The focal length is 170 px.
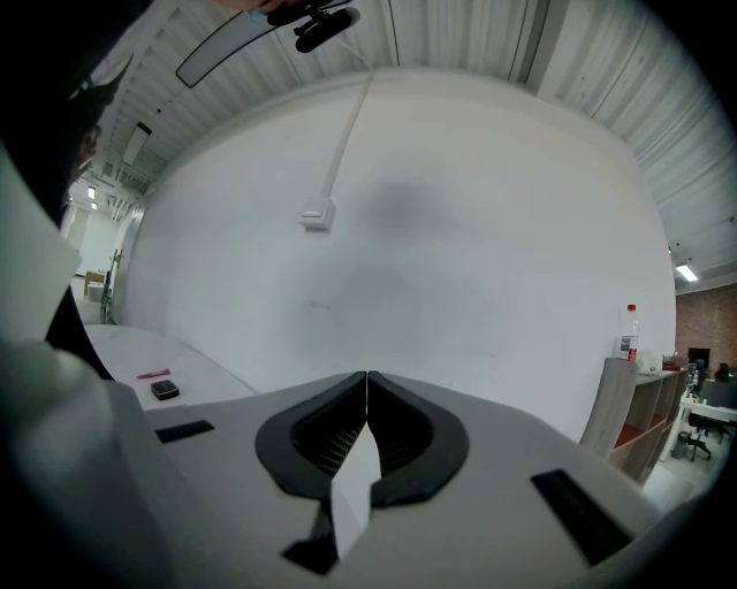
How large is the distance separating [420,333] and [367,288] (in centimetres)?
17.3

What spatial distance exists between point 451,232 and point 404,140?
38.6 centimetres

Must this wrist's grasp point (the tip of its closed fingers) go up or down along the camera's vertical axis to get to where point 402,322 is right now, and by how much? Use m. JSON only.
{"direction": "down", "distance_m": 0.028}

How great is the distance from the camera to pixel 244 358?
0.495m

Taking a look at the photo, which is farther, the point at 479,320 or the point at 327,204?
the point at 327,204

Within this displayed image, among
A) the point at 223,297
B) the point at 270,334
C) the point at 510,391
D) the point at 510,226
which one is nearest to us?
the point at 510,391

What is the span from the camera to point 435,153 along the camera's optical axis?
0.465 meters

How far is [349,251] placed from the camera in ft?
1.546

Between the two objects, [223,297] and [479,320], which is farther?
[223,297]

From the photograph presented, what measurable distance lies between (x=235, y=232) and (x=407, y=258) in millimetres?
670

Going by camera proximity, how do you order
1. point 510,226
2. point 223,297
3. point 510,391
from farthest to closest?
point 223,297 > point 510,226 > point 510,391

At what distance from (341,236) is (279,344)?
370 millimetres

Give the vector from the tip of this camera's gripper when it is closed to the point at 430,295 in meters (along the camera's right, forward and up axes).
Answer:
(0.153, 0.308, 0.039)

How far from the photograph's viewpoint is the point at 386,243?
0.454 meters

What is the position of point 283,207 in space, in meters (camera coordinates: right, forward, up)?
(-0.304, 0.543, 0.288)

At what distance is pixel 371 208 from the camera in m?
0.476

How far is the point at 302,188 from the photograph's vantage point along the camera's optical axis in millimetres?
540

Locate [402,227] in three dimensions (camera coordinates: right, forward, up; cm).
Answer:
(8.6, 45.2, 16.8)

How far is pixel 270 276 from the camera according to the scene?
20.23 inches

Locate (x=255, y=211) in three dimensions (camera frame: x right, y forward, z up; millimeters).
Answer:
(-449, 574, 306)

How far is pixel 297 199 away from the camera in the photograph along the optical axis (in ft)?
1.757

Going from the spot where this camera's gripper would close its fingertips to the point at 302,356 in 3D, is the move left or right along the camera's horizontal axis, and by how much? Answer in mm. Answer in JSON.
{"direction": "left", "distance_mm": 185}

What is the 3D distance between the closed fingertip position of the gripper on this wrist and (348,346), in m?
0.346

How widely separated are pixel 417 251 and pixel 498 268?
0.216 meters

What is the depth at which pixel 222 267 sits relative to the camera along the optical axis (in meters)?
0.573

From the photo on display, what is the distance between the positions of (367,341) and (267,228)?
50.9 cm
